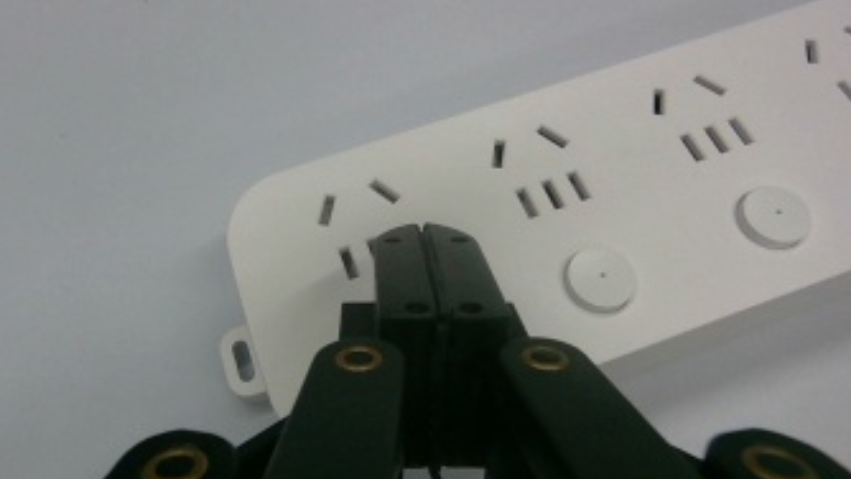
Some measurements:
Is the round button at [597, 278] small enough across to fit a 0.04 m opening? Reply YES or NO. YES
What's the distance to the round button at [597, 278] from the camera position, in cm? 11.8 cm
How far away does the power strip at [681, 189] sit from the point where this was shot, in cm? 12.6 cm
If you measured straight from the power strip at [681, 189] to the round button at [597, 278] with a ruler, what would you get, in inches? 1.2 in
